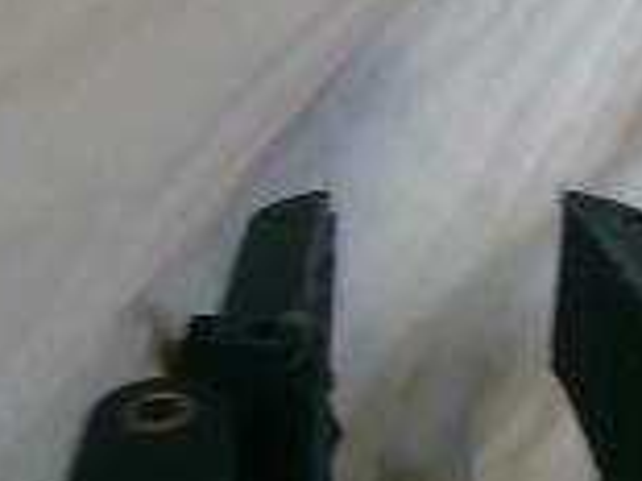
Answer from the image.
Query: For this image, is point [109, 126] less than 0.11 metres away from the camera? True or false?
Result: false
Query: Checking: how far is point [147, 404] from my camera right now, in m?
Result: 0.073 metres
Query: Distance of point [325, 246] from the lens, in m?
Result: 0.098 metres
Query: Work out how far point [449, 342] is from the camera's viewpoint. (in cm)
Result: 13.0 centimetres
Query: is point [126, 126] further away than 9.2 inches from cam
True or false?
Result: false
